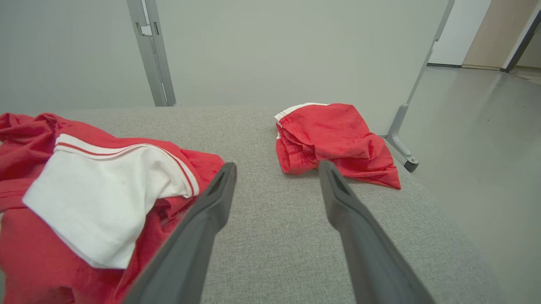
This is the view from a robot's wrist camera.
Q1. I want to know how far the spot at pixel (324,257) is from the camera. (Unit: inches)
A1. 8 in

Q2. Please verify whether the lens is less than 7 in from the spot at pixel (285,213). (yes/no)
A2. no

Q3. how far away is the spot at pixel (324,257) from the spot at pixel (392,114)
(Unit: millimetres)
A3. 920 mm

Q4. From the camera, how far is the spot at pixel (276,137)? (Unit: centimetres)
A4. 36 cm

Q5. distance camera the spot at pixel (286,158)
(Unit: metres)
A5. 0.31 m

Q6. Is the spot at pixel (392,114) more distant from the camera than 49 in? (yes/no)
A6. no

